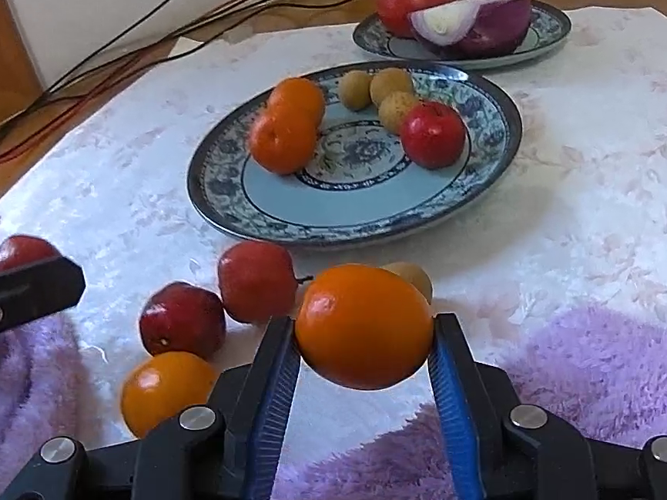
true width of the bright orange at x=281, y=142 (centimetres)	4
